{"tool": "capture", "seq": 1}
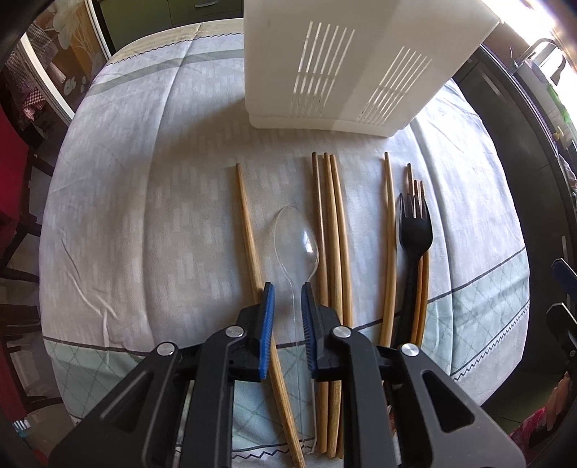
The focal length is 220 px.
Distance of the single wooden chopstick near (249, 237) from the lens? 13.7 centimetres from the camera.
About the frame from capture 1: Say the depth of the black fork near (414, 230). It's about 14.3 centimetres away.
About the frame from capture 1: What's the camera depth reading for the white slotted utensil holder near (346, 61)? 9.3 centimetres or so.
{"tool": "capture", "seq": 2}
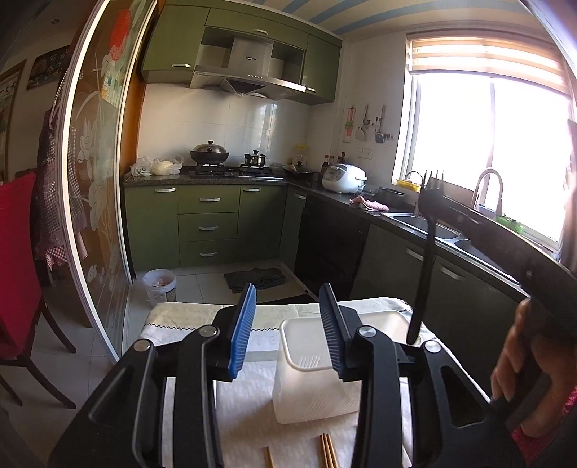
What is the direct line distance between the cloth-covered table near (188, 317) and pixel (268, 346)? About 16.5 centimetres apart.
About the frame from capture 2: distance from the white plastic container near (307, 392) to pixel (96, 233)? Estimated: 108.1 centimetres.
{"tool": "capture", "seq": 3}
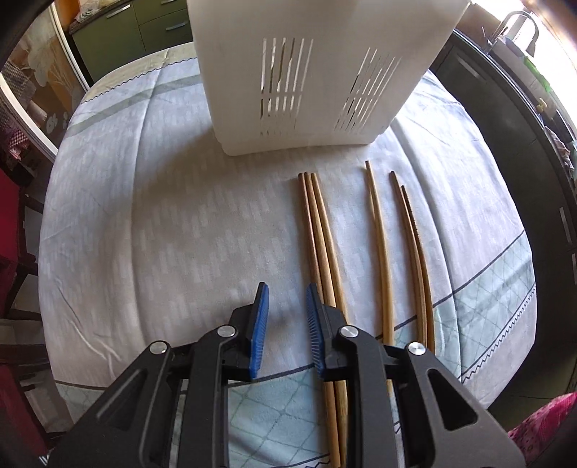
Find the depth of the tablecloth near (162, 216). Roughly 14.0 centimetres from the viewpoint.
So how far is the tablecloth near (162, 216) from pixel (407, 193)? Approximately 19.3 centimetres.
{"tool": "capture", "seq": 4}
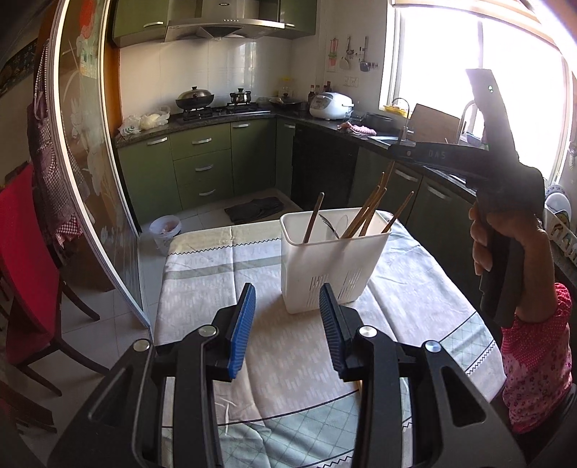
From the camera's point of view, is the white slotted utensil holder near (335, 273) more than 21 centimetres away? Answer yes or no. Yes
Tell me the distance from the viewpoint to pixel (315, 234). It's about 30.7 centimetres away.
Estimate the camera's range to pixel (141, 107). I'd estimate 139.5 centimetres.
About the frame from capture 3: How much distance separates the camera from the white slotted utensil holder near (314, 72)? The camera is 9.3 centimetres from the white slotted utensil holder near (314, 72).
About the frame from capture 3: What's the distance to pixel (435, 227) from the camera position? That's 16.0 centimetres.
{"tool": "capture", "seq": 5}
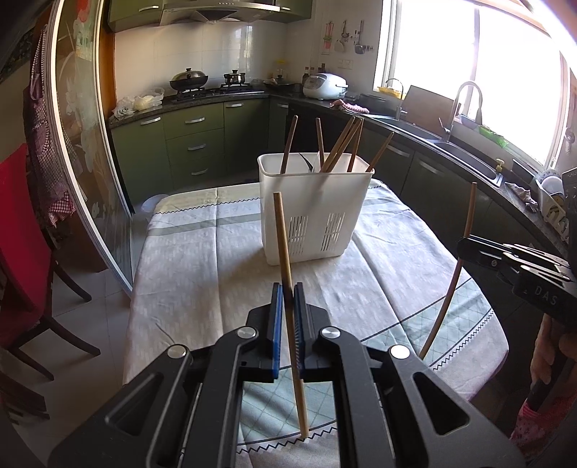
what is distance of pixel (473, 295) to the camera The depth is 30.3 centimetres.
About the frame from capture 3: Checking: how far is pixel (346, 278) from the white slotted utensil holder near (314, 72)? Around 12.6 centimetres, point to point.
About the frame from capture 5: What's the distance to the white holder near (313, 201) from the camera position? Roughly 27.0 centimetres from the viewpoint.
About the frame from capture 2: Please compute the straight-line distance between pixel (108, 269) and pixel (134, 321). It comes to 41.8 centimetres.
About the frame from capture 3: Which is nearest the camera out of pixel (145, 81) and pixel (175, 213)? That would be pixel (175, 213).
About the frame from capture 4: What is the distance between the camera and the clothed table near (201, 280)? The camera is 39.2 centimetres from the clothed table near (201, 280).
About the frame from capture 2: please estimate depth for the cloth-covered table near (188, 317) The camera is 37.8 centimetres from the cloth-covered table near (188, 317).
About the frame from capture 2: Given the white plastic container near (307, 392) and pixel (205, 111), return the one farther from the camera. That's pixel (205, 111).
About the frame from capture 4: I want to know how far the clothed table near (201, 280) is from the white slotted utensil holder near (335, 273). About 24.9 centimetres.
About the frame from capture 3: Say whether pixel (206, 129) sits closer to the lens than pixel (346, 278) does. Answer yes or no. No
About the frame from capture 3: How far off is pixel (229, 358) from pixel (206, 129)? Close to 17.1 centimetres.
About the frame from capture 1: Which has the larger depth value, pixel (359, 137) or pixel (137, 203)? Pixel (359, 137) is more distant.
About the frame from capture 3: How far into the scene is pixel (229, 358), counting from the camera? It's about 7.0 centimetres away.
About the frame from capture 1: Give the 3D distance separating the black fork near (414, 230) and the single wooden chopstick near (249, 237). That's roughly 11.7 centimetres.
